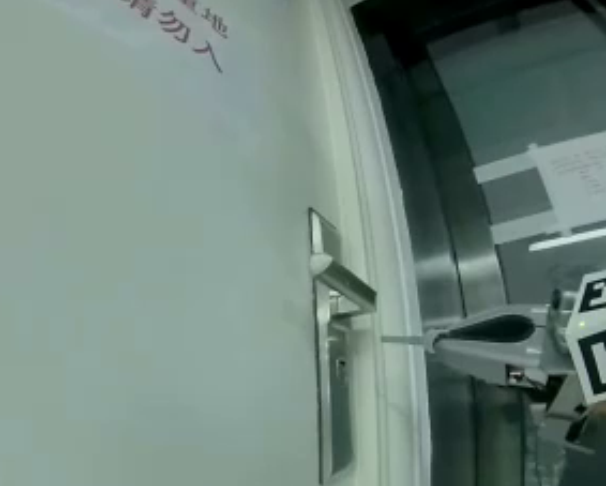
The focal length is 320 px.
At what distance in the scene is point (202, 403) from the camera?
20.3 cm

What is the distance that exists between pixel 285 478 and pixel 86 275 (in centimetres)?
24.1

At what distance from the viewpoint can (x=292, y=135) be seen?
461 mm

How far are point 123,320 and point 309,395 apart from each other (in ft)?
0.692

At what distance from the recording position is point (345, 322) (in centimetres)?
40.1

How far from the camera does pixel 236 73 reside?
1.291 ft

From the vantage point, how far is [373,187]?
1.851ft

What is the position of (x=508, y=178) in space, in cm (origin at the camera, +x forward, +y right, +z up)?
(82.3, 53.9, 19.4)

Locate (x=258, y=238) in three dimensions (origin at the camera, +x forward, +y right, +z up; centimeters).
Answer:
(32.4, -4.4, 0.5)

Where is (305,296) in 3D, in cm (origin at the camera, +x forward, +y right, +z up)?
(36.0, 0.3, -5.9)

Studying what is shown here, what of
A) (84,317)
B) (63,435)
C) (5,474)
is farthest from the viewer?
(84,317)

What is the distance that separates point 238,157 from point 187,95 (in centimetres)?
7.9

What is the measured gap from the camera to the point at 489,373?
0.804ft

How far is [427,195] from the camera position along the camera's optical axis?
797 millimetres

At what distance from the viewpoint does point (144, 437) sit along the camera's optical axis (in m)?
0.159

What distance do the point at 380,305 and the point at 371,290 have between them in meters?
0.126

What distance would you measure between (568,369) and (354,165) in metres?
0.430

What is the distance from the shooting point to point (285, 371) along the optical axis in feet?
0.957

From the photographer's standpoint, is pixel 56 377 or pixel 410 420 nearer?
pixel 56 377

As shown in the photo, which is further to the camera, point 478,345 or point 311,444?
point 311,444

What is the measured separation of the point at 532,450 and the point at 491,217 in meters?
0.567

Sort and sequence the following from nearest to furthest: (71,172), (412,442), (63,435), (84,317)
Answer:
(63,435), (84,317), (71,172), (412,442)

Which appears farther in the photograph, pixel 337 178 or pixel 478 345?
pixel 337 178
